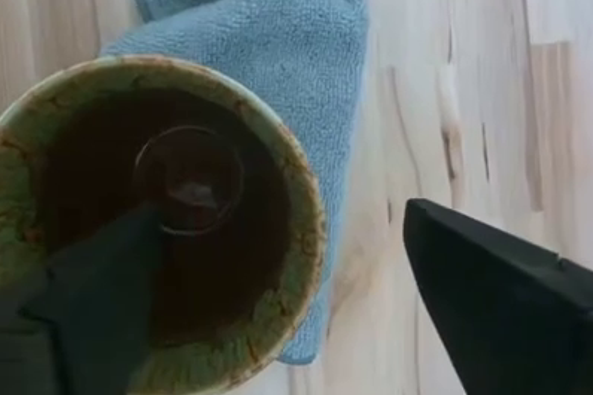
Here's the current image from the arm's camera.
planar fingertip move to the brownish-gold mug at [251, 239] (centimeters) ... 0.4 to the left, then 5.7 down
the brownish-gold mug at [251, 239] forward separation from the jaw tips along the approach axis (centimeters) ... 7.9
